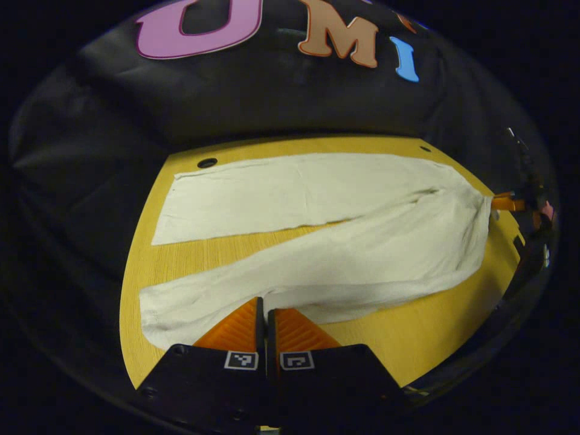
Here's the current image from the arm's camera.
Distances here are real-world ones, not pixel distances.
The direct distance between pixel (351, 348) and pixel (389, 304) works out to 18cm.
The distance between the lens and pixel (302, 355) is 7cm.
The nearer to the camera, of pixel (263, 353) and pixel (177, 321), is pixel (263, 353).
